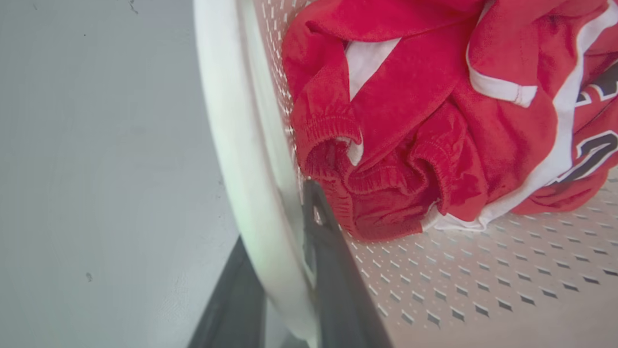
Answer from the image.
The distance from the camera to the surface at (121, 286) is 42 centimeters.
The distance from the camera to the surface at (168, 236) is 42 centimeters.
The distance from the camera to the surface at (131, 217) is 42 centimeters.
